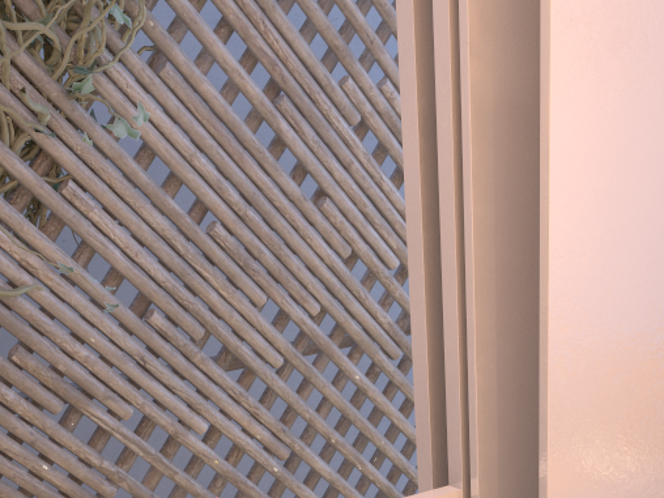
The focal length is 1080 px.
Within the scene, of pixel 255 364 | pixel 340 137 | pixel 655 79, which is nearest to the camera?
pixel 655 79

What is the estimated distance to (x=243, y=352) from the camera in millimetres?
2511

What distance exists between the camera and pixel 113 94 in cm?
233

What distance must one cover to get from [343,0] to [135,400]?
990 millimetres

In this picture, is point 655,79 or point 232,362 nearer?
point 655,79

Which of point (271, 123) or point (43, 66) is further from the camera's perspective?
point (271, 123)

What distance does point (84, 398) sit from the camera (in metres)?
2.27

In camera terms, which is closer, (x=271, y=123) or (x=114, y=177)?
(x=114, y=177)

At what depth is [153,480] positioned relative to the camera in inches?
95.5

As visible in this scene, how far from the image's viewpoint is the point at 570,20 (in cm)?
76

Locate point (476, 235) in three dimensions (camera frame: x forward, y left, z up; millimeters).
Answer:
(829, -105, 9)

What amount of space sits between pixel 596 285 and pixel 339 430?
204 cm

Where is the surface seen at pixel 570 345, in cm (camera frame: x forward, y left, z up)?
(78, -17, -6)

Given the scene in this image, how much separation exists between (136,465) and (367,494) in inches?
40.1

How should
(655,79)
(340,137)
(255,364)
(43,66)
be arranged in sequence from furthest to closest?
(340,137), (255,364), (43,66), (655,79)

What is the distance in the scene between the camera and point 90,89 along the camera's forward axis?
228cm

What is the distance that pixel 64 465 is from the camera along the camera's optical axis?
2.23 meters

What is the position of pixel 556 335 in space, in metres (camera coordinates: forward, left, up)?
(0.77, -0.16, -0.06)

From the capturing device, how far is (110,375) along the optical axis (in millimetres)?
2299

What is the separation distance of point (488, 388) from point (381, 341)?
1.94 m

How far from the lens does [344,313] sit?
2701 mm

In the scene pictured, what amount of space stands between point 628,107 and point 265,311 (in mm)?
3346

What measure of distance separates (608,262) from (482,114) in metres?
0.13
